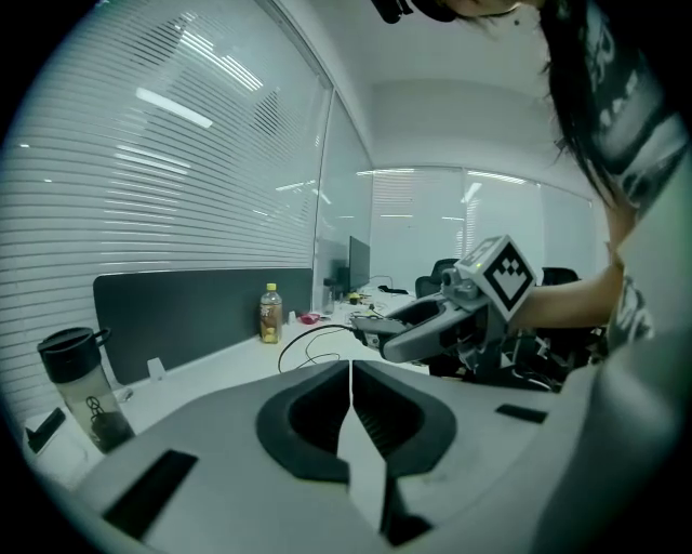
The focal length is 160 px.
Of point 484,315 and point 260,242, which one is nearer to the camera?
point 484,315

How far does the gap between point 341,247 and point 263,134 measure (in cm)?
90.2

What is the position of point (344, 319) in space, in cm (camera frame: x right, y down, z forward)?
(-1.7, 22.1, 82.2)

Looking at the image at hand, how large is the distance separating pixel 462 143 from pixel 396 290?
220.0 centimetres

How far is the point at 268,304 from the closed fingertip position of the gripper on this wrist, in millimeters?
473

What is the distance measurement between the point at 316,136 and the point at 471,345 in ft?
3.79

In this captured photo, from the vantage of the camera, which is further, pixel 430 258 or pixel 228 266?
pixel 430 258

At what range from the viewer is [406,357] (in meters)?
0.14

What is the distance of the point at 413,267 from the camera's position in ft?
6.28

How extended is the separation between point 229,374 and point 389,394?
456 millimetres

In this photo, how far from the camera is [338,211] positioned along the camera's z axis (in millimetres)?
1163

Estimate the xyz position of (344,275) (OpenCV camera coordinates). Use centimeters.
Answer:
(-2.5, -1.2, 124.8)

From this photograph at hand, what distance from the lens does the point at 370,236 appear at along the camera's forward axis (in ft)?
6.86

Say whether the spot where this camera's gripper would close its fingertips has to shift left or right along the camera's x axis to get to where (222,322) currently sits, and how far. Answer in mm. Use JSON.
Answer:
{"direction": "left", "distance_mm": 386}

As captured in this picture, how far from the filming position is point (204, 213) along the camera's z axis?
1.176ft

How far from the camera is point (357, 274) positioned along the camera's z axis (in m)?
1.22

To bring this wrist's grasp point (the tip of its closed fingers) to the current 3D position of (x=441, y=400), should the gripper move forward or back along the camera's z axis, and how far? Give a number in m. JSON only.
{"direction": "back", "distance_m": 0.059}

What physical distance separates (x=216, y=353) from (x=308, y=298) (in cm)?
51.2

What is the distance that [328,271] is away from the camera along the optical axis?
3.597 feet

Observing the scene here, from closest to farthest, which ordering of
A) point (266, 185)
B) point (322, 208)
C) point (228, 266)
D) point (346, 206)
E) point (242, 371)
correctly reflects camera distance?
point (242, 371), point (228, 266), point (266, 185), point (322, 208), point (346, 206)

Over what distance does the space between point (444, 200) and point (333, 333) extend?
203.0cm

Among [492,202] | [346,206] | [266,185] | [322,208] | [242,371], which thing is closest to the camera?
[242,371]

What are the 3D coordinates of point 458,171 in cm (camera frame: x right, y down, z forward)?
(142.1, -135.0, 162.9)

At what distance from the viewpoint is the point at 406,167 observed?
6.116 ft

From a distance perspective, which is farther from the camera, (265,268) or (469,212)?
(469,212)

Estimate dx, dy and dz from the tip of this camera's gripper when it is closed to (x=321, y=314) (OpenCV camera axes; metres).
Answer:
(-0.155, 0.158, 0.791)

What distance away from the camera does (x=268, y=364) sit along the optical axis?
40.7 cm
